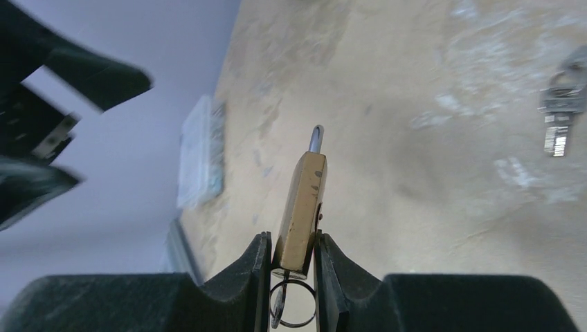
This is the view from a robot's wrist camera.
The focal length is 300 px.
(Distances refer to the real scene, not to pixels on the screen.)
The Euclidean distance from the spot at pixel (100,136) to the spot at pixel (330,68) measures 21 inches.
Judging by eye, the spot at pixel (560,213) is 6 inches from the camera.
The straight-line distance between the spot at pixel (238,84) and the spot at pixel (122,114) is 11 inches.
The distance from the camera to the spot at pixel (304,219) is 5 inches.
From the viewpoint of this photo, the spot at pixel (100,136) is 25 inches away.
